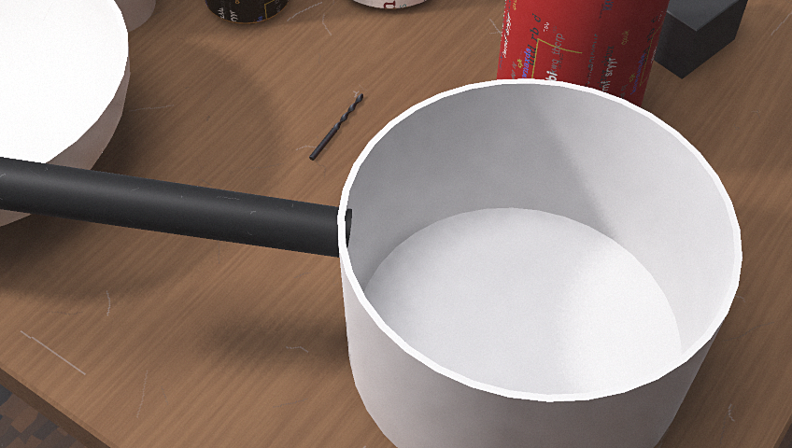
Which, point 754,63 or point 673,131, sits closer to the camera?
point 673,131

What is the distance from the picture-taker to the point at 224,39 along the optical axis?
2.223 ft

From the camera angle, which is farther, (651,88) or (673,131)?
(651,88)

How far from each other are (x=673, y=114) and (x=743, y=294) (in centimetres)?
12.5

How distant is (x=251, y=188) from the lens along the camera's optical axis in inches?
23.95

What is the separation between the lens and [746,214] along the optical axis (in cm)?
60.1

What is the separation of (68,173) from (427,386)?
171mm

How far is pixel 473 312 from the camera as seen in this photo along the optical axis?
55.7cm

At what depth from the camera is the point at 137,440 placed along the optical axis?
51.7 cm

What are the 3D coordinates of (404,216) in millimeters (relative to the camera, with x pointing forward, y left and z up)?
(567, -4, 4)

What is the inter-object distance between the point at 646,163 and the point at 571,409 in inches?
5.93

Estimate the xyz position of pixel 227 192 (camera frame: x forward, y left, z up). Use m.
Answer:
(0.475, 0.071, 0.013)

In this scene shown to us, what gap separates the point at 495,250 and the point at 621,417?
0.494 ft

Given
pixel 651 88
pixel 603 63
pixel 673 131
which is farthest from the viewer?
pixel 651 88

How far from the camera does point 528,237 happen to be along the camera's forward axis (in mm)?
585

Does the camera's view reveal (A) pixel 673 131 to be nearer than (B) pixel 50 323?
Yes

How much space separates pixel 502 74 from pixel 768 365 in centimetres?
19.9

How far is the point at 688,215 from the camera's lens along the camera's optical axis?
1.707 feet

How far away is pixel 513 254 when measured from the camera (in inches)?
22.78

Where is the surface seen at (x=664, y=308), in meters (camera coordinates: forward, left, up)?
(0.560, -0.133, -0.042)

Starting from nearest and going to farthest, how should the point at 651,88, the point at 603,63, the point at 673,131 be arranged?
the point at 673,131
the point at 603,63
the point at 651,88

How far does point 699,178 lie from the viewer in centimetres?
50.3
